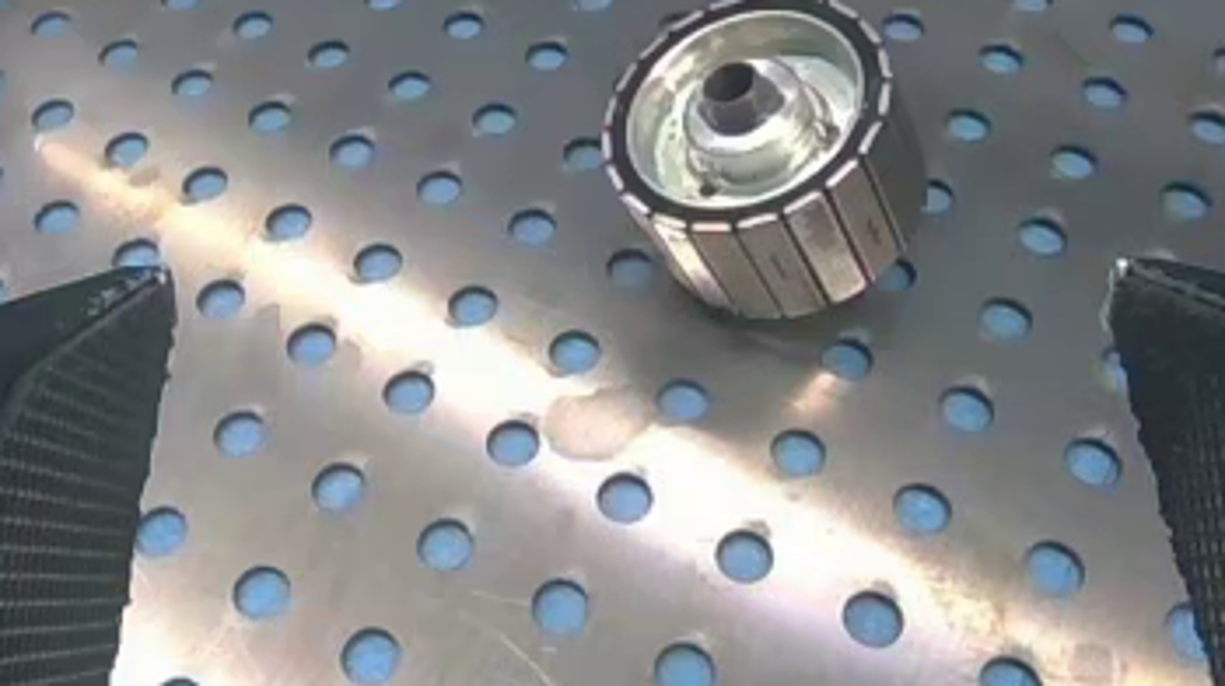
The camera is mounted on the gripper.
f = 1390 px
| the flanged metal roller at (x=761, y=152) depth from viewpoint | 18.0 centimetres |
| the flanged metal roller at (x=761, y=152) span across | 3.7 centimetres |
